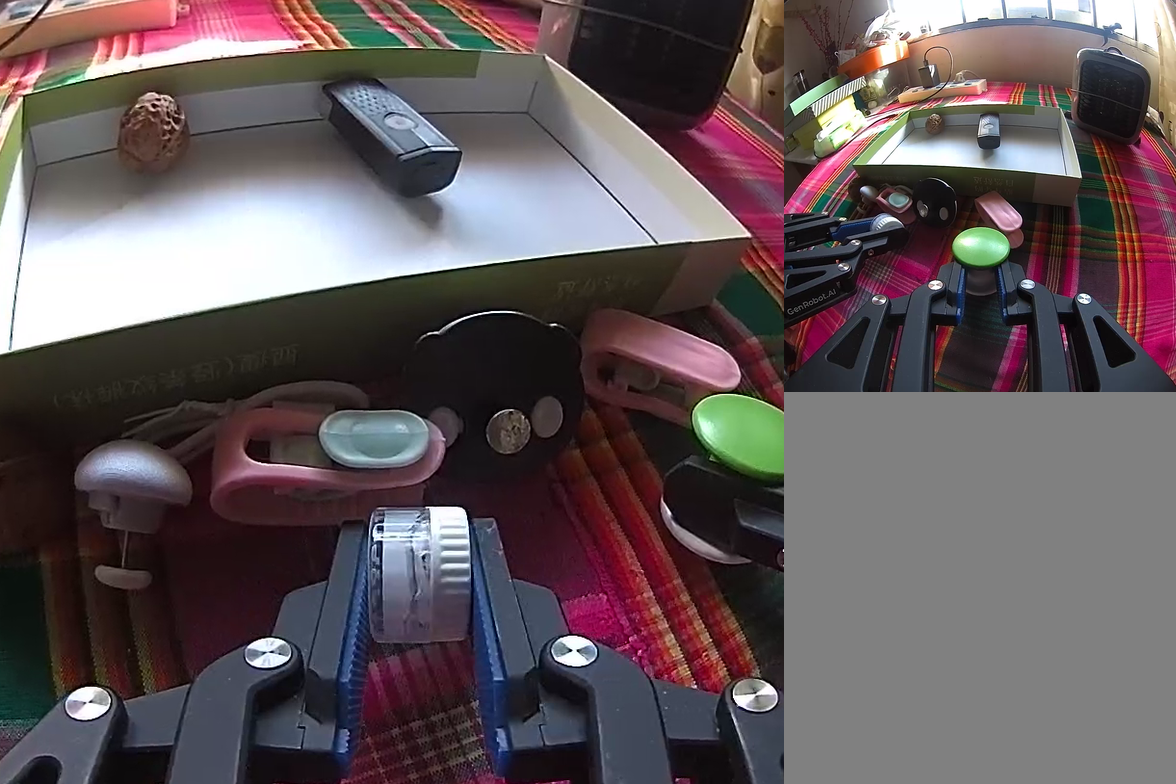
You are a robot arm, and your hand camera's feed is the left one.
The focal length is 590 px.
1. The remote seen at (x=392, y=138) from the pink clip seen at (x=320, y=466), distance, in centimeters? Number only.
13.1
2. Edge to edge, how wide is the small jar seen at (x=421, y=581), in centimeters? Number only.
1.8
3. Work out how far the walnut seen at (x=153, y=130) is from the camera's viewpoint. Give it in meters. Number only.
0.183
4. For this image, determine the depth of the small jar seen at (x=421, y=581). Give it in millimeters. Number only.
100
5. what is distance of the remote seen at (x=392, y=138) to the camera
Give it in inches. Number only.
7.7
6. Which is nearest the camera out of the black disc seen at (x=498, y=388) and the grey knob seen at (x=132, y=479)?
grey knob
